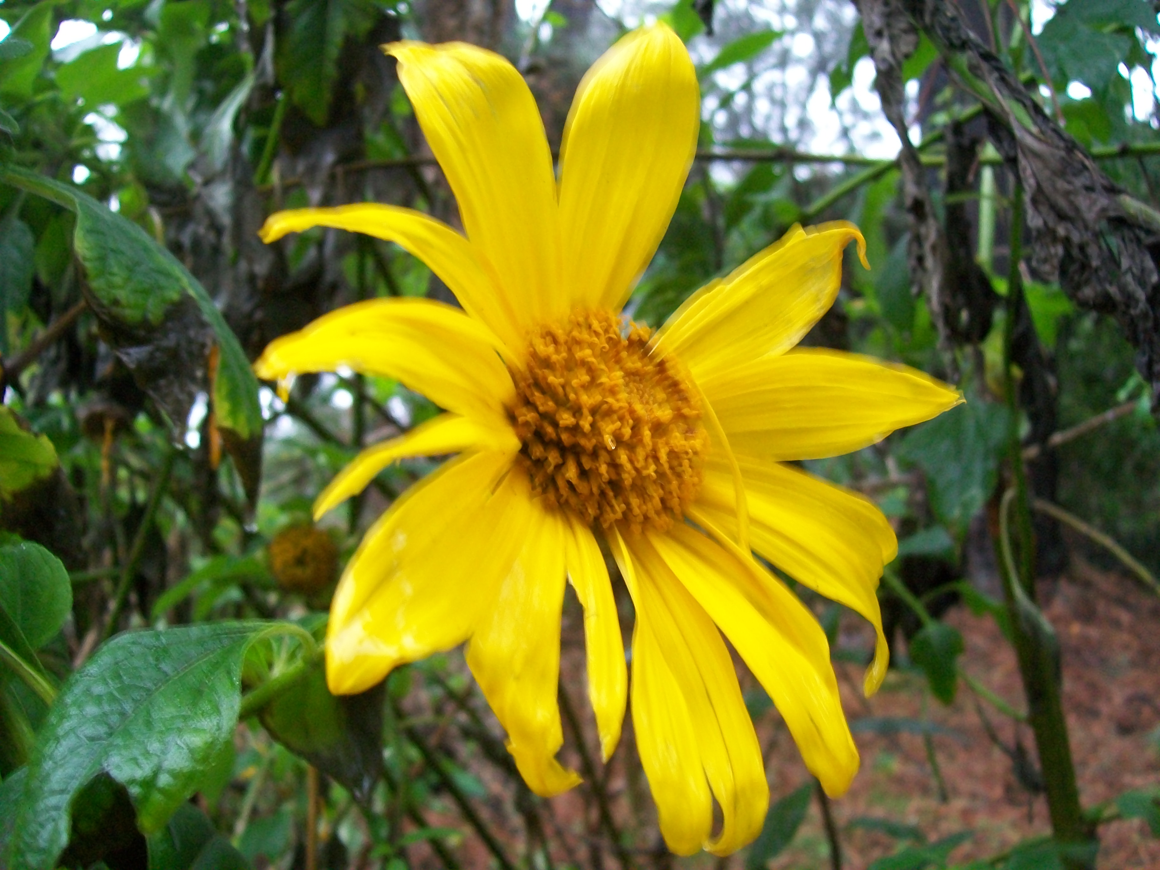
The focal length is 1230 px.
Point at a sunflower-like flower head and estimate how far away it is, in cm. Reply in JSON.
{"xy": [610, 442], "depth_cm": 17.7}
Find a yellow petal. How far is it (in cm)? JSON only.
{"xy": [697, 719], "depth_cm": 15.6}
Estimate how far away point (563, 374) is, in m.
0.177
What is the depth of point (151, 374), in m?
0.151
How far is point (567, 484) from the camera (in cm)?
17.3
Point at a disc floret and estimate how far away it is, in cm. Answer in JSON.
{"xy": [608, 425], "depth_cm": 17.9}
